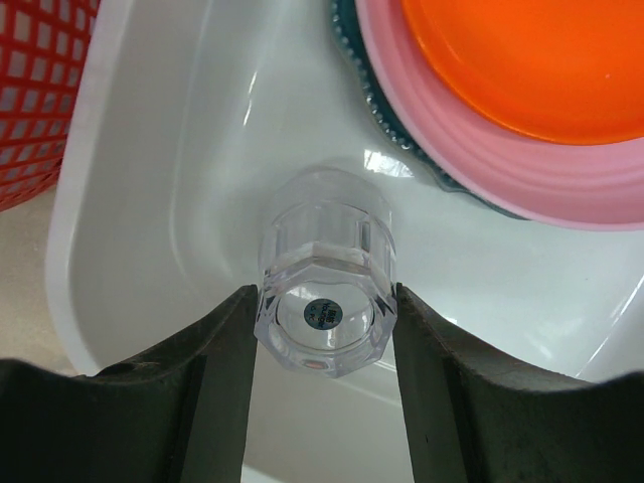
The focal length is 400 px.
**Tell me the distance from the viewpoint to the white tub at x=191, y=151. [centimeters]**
17.3 cm

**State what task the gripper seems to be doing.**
The gripper seems to be picking up a clear cup from a white tub or putting it down there.

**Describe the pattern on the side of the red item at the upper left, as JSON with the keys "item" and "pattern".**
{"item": "red plastic item", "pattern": "grid of openings"}

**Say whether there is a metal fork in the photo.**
No, there is no metal fork in view.

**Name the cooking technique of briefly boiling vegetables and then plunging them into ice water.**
Blanching

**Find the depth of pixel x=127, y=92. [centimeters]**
12.0 cm

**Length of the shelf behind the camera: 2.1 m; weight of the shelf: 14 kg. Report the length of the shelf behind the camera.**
The shelf behind the camera is 2.1 m long.

